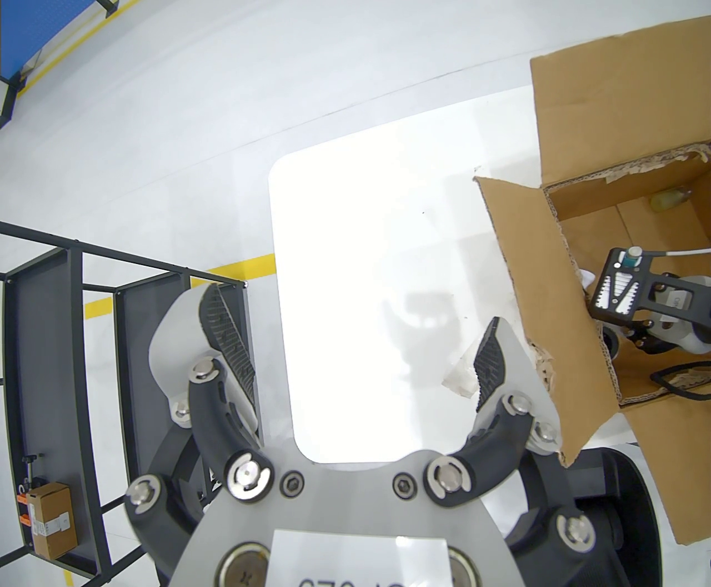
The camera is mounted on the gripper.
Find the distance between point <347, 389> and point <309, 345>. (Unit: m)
0.102 m
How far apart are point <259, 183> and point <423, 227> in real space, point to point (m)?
1.084 m
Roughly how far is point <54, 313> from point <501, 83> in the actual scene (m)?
1.717 m
